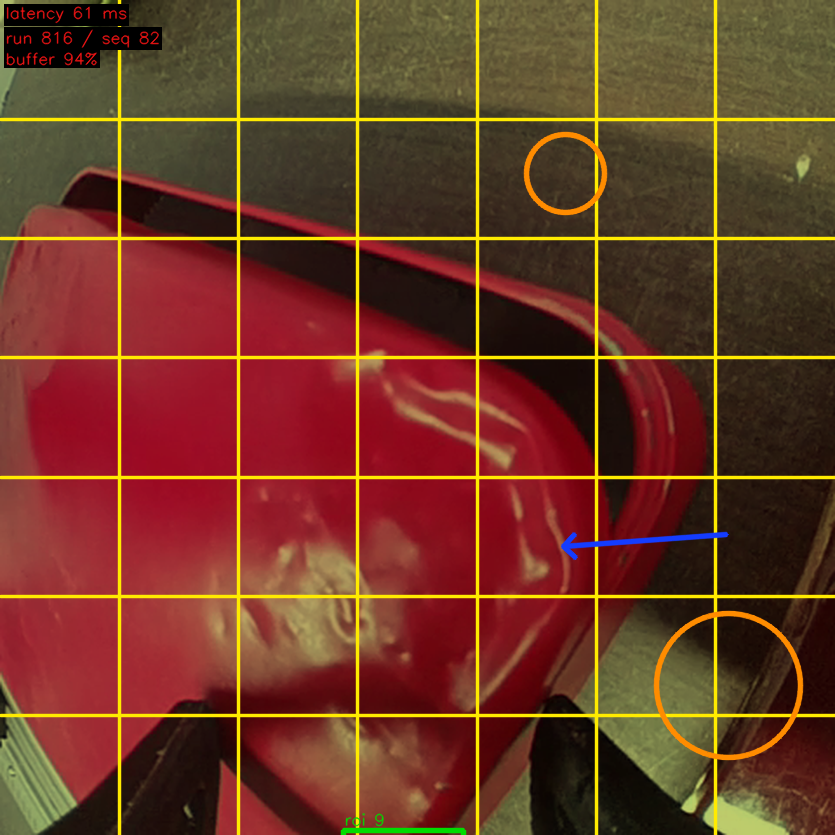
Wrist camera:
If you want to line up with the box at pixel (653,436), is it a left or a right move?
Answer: right
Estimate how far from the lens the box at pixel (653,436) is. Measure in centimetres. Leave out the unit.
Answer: 7.4
